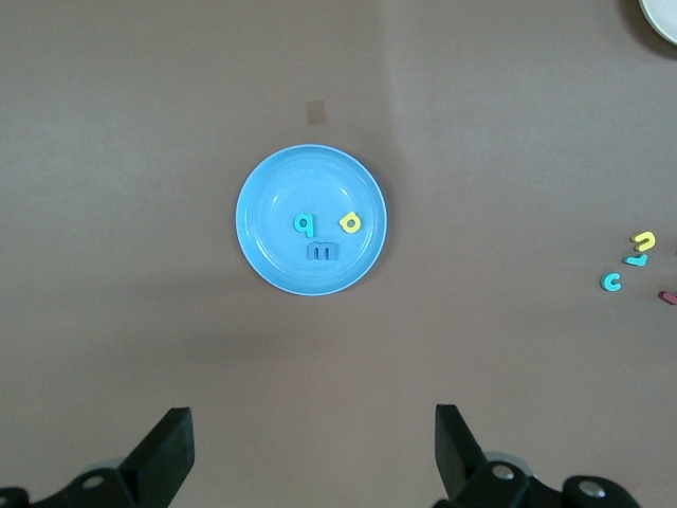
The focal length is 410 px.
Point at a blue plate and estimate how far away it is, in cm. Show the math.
Position in the image: (311, 221)
Edges: (236, 220), (386, 220)
Span in pixels = 386 - 236 = 150 px
True span ≈ 19.8 cm
Distance from the camera = focal length * true span / span in pixels = 410 * 19.8 / 150 = 54.1 cm
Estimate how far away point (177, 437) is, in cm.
13.6
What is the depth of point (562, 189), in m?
0.545
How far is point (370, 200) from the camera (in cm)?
54.2
